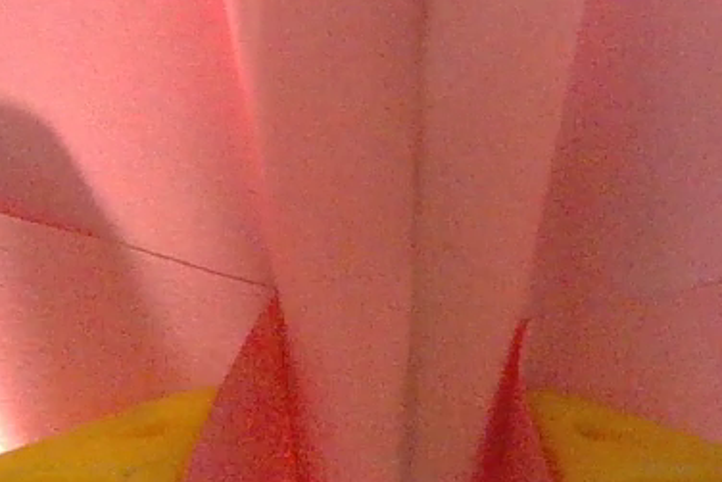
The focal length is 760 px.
The remaining forward travel before the fingers are even with the paper @ (x=427, y=18) is 9 mm.
The planar move that aligns the end effector with the paper @ (x=427, y=18) is 6 mm to the right and 49 mm up.
